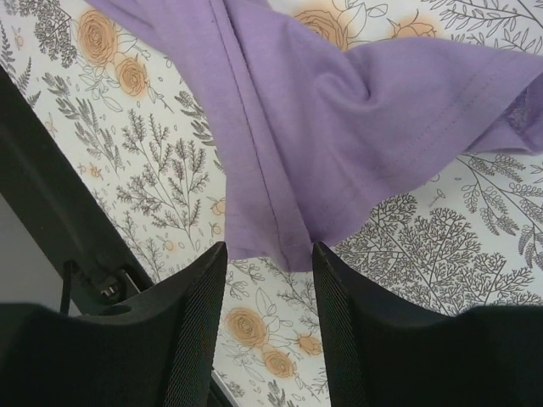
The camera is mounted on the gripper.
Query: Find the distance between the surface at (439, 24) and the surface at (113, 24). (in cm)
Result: 22.1 centimetres.
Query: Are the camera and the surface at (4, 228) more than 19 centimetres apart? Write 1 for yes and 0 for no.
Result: 1
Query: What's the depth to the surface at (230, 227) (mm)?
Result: 181 millimetres.
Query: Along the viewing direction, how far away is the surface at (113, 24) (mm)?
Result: 244 millimetres.
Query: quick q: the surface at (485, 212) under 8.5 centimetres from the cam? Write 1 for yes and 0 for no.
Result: 0
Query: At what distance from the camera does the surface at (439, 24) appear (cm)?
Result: 16.8 centimetres.
